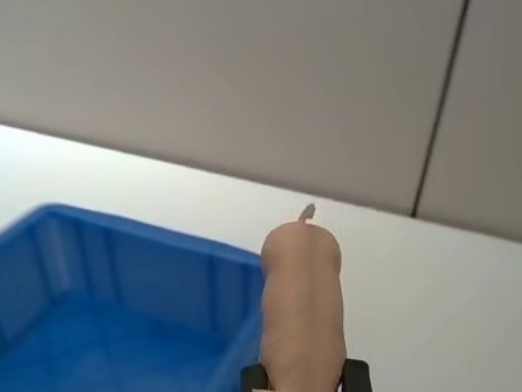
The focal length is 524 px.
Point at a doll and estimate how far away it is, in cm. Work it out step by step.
Location: (302, 314)
Edges: (261, 349), (345, 341)
Span in pixels = sqrt((345 - 261)^2 + (349 - 341)^2) = 84 px
Actual span ≈ 2.7 cm
Distance from the camera = focal length * actual span / span in pixels = 524 * 2.7 / 84 = 16.8 cm
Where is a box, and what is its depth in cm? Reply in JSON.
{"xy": [67, 369], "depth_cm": 32.2}
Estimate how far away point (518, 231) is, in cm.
49.3
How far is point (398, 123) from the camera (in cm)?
47.4
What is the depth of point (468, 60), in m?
0.43
